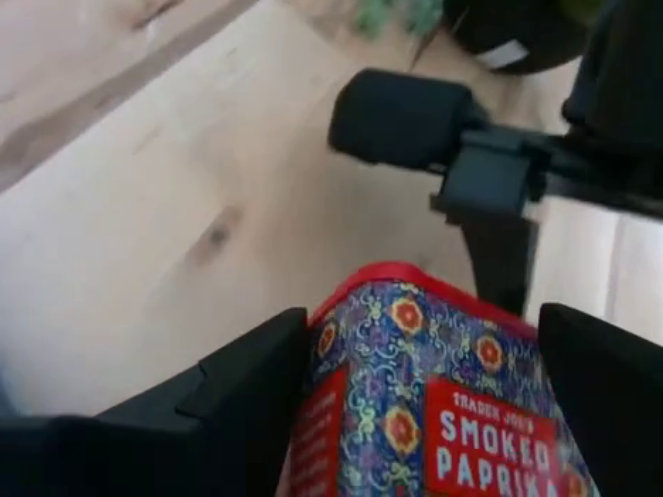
The depth at the smoked paprika tin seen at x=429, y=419 is 9 centimeters.
